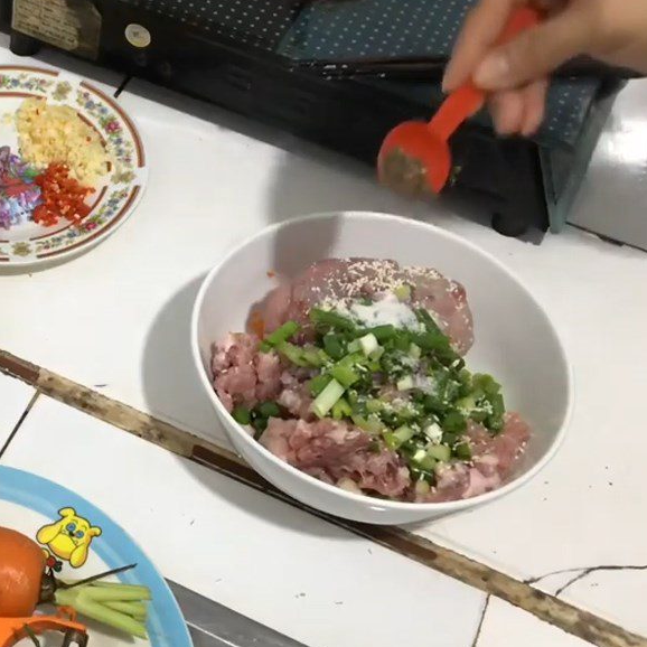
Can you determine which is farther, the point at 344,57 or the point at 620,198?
the point at 620,198

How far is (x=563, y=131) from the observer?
0.78 meters

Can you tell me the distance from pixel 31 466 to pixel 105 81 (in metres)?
0.40

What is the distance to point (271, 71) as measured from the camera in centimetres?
83

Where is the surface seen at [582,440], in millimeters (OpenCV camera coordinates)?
(203, 92, 790)

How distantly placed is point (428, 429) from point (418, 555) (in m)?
0.10

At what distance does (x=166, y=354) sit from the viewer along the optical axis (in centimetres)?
78

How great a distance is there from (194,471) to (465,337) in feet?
0.74

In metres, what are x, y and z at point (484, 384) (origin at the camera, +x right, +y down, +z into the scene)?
(0.12, 0.04, 0.73)

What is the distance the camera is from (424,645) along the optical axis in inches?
26.9

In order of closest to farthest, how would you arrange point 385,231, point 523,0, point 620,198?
point 523,0
point 385,231
point 620,198

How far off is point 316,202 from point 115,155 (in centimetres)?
18

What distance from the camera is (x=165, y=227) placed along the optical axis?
851 mm

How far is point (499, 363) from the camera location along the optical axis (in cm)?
78

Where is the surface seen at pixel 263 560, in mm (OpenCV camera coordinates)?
(-42, 166, 698)

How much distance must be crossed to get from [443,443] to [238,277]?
0.20m

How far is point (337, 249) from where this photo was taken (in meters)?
0.79

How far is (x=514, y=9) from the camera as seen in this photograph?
2.10 ft

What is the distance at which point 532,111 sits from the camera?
718 mm

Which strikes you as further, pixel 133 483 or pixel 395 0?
pixel 395 0

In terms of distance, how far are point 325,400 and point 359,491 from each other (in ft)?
0.22

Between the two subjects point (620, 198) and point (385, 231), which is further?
point (620, 198)

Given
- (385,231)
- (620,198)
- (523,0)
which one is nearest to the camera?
(523,0)
